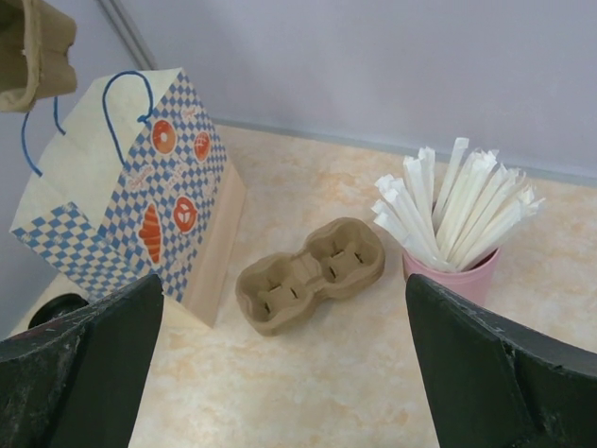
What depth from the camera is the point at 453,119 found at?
683 mm

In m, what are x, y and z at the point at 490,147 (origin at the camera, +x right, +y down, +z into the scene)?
(0.328, -0.130, 0.697)

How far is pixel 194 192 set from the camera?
0.603m

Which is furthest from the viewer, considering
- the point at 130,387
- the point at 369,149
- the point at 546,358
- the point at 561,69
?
the point at 369,149

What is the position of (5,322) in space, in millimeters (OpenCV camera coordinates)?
(-572, 192, 781)

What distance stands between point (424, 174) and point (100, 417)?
41.5cm

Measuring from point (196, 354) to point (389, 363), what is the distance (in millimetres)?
287

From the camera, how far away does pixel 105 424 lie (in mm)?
101

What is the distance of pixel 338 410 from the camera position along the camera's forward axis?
20.75 inches

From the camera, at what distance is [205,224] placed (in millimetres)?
635

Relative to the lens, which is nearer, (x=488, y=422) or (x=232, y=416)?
(x=488, y=422)

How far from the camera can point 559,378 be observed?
0.065 metres

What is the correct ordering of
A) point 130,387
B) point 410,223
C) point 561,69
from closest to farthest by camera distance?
1. point 130,387
2. point 410,223
3. point 561,69

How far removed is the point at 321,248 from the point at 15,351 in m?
0.538

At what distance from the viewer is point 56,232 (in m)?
0.456

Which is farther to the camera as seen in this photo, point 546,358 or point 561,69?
point 561,69

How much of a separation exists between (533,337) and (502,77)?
23.69 inches

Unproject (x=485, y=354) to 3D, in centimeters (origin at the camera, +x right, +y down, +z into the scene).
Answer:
(4.1, 2.9, 8.9)

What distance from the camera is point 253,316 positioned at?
0.553m

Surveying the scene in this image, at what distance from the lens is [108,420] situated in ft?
0.335

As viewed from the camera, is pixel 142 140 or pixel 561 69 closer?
pixel 142 140

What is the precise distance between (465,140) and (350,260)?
0.806 ft

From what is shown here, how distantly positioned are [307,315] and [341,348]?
71 mm
